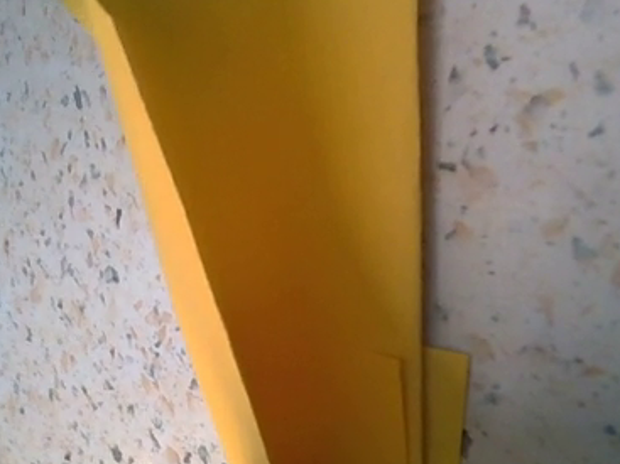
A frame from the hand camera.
[request] Which one's nearer, the spot at (x=277, y=196) or the spot at (x=0, y=458)?
[reply] The closer one is the spot at (x=277, y=196).
[request] Pick the nearer of the spot at (x=78, y=7) and the paper at (x=288, y=137).
[reply] Looks like the paper at (x=288, y=137).
[request] From this vantage point, how far off is the spot at (x=598, y=134)?
[reply] Estimated at 6.6cm.
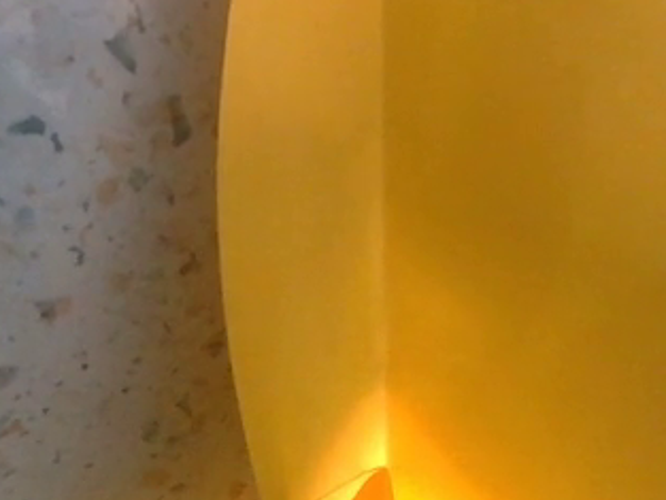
[request] From this vantage point, how far off is the plane at (x=620, y=175)?
[reply] Estimated at 7.7cm.
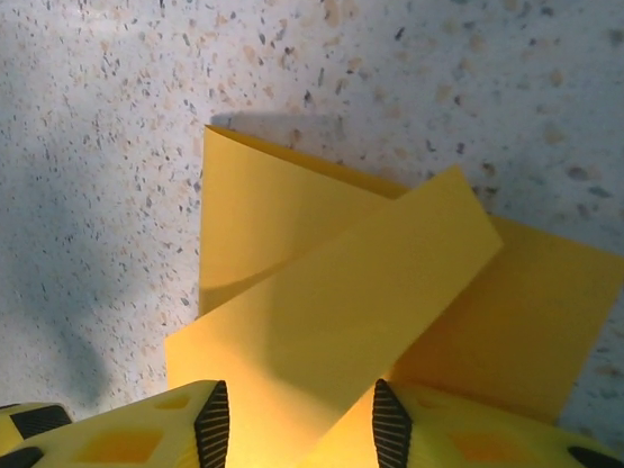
[request] From this vantage point, how far off is the speckled table at (x=59, y=113)?
[reply] Estimated at 17.6cm.
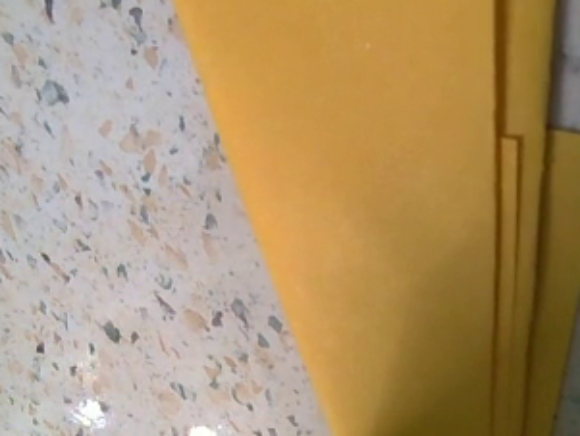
[request] From this vantage point, how far off is the spot at (x=22, y=51)?
[reply] Estimated at 11.4cm.
